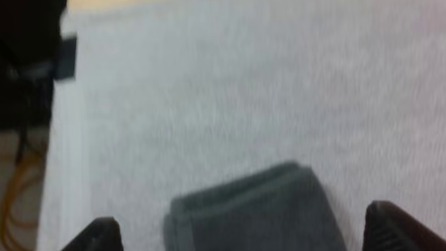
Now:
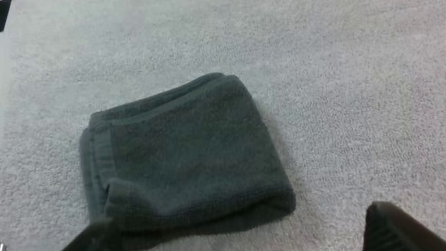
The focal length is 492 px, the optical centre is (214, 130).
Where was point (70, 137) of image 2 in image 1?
[152, 218]
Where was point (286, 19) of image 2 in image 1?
[358, 79]
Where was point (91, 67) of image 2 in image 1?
[164, 132]
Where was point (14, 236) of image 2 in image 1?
out of view
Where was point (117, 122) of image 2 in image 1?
[197, 214]
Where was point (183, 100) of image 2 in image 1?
[258, 192]
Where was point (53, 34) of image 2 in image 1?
[124, 86]
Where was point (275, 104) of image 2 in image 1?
[347, 193]
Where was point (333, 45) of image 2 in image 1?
[407, 119]
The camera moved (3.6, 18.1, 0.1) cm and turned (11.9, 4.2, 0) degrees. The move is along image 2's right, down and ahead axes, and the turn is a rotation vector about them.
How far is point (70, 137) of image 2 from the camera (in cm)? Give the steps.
Match in image 1: (152, 218)
Lens distortion: small
Corrected for the turn = (152, 218) rotated by (-11.9, -4.2, 0) degrees = (110, 331)
Disparity in y = 331 - 137 = 194 px
Pixels from centre = 331 - 130 = 201 px
Depth = (focal length * move down - pixels from centre * move ahead) / disparity = (492 * 18.1 - 201 * 0.1) / 194 = (8905.2 - 20.1) / 194 = 8885.1 / 194 = 45.8 cm
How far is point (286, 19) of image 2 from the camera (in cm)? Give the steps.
Match in image 1: (358, 79)
Lens distortion: small
Corrected for the turn = (358, 79) rotated by (-11.9, -4.2, 0) degrees = (320, 182)
Disparity in y = 182 - 19 = 163 px
Pixels from centre = 182 - 130 = 52 px
Depth = (focal length * move down - pixels from centre * move ahead) / disparity = (492 * 18.1 - 52 * 0.1) / 163 = (8905.2 - 5.2) / 163 = 8900 / 163 = 54.6 cm
